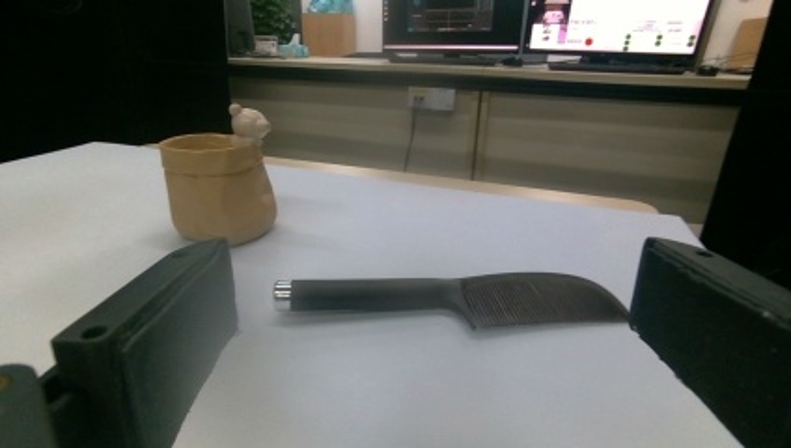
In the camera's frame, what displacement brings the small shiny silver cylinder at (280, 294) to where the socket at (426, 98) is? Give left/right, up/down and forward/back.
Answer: Right by 184 millimetres, up by 503 millimetres, forward by 1254 millimetres.
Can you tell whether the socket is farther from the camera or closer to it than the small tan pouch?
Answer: Farther.
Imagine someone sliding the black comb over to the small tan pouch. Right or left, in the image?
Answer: Left.
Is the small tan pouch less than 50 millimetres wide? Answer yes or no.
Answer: No.
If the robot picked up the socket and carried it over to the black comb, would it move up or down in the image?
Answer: Down.
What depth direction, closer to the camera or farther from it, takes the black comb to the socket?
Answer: Farther.
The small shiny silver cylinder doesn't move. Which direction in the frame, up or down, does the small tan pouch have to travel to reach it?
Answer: Down.
